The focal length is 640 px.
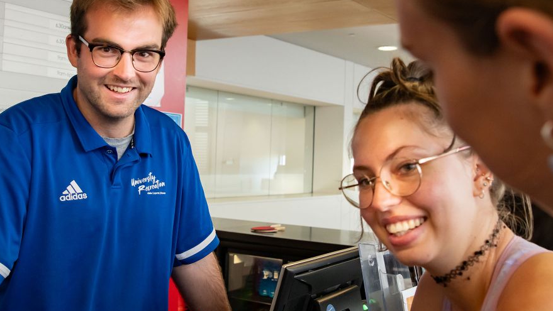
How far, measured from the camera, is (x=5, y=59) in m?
2.74

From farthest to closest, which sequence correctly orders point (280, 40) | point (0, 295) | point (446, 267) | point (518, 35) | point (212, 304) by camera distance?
point (280, 40) > point (212, 304) > point (0, 295) > point (446, 267) > point (518, 35)

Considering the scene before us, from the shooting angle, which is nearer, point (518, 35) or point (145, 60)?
point (518, 35)

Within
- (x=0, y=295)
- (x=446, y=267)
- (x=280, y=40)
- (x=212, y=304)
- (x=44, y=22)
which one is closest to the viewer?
(x=446, y=267)

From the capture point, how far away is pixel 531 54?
0.40 m

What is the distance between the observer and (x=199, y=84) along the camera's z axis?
7485 mm

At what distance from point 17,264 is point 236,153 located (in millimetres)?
6723

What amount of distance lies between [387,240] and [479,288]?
18 centimetres

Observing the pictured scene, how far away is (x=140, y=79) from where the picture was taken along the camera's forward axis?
6.00 feet

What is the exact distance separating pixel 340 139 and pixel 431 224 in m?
8.86

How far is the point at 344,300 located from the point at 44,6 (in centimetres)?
197

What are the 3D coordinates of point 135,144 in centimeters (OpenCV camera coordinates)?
(-42, -3, 191)

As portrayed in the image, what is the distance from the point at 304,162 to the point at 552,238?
762 centimetres

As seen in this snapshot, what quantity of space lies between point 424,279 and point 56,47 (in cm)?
222

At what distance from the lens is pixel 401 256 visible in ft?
3.88

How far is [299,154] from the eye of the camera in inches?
393

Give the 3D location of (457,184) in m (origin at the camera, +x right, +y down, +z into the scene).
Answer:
(0.34, 0.06, 1.22)

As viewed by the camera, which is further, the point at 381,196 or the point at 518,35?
the point at 381,196

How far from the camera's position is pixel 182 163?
202 cm

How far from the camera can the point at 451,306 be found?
4.13 ft

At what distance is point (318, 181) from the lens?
1031cm

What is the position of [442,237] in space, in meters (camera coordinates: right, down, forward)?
(0.30, 0.15, 1.19)

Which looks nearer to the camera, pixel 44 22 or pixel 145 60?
pixel 145 60
